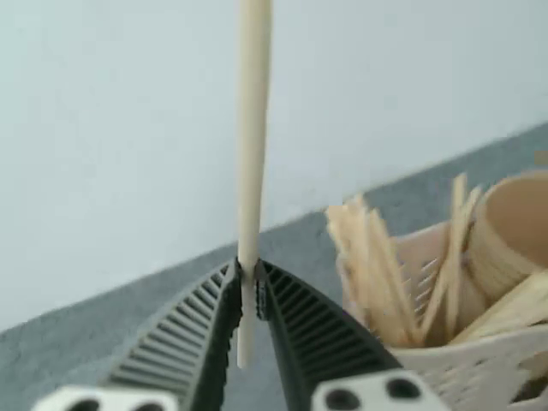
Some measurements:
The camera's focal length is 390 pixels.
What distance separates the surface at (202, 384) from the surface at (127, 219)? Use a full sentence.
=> The surface at (202, 384) and the surface at (127, 219) sit about 36.2 centimeters from each other.
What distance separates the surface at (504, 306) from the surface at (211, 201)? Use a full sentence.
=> The surface at (504, 306) and the surface at (211, 201) sit about 31.7 centimeters from each other.
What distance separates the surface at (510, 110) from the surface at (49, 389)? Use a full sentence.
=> The surface at (510, 110) and the surface at (49, 389) sit about 64.6 centimeters from each other.
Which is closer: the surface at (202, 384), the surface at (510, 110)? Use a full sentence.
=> Of the two, the surface at (202, 384) and the surface at (510, 110), the one nearest the camera is the surface at (202, 384).
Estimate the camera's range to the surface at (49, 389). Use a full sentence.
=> Relative to the camera, the surface at (49, 389) sits at a depth of 36.4 centimeters.
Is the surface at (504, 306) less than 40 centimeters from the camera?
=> yes
